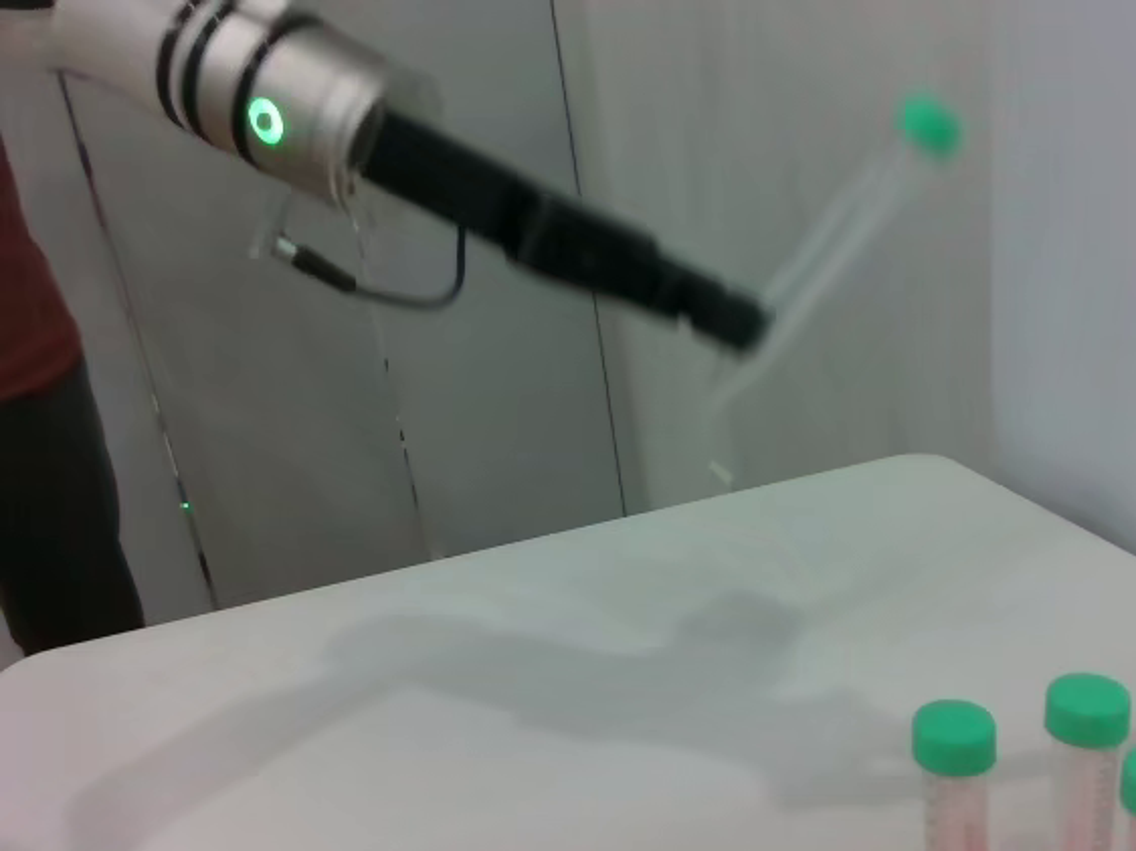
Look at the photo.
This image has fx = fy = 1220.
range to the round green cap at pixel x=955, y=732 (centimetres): 38.1
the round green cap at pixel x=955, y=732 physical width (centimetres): 2.5
